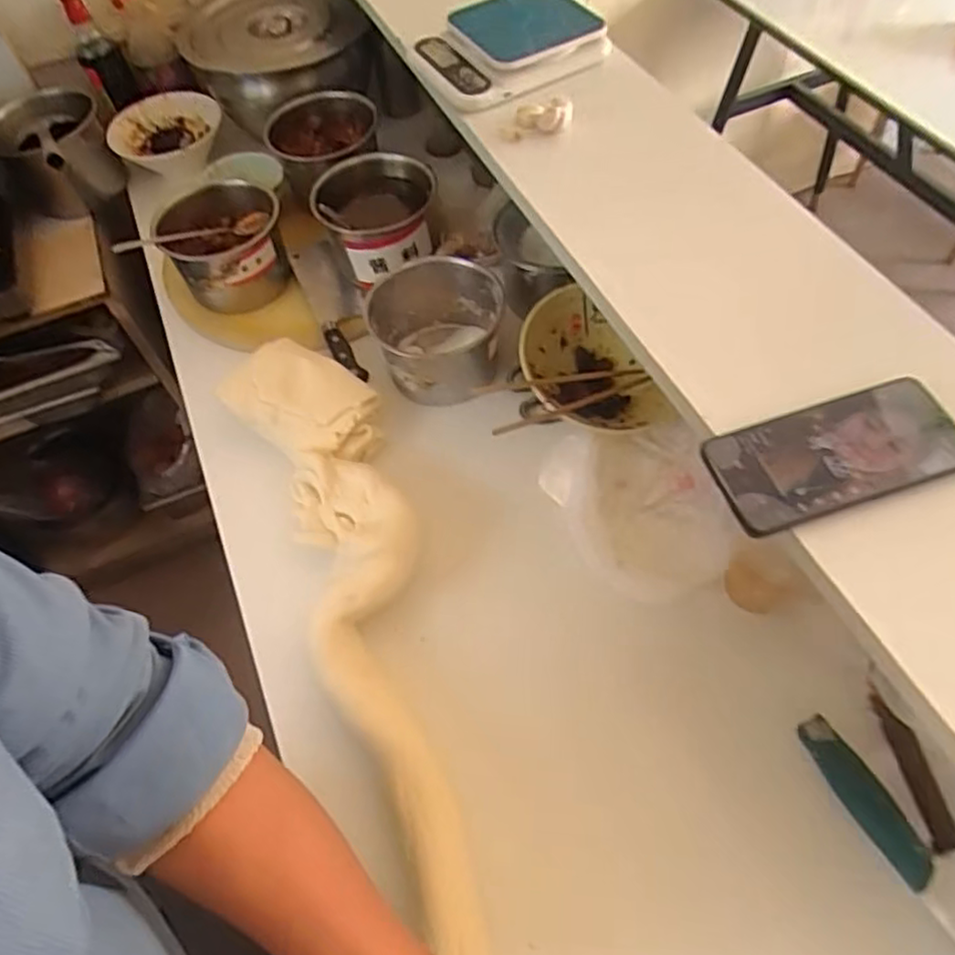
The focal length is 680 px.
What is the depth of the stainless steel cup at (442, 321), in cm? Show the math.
Opposite edges: (434, 255), (434, 406)
Actual span ≈ 18.0 cm
Apparent span = 406 − 255 = 151 px
Depth = focal length × actual span / apparent span = 680 × 18.0 / 151 = 81.1 cm
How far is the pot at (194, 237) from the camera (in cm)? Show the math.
Opposite edges: (112, 248), (283, 247)
Actual span ≈ 22.8 cm
Apparent span = √((283 − 112)² + (248 − 247)²) = 171 px
Depth = focal length × actual span / apparent span = 680 × 22.8 / 171 = 90.7 cm
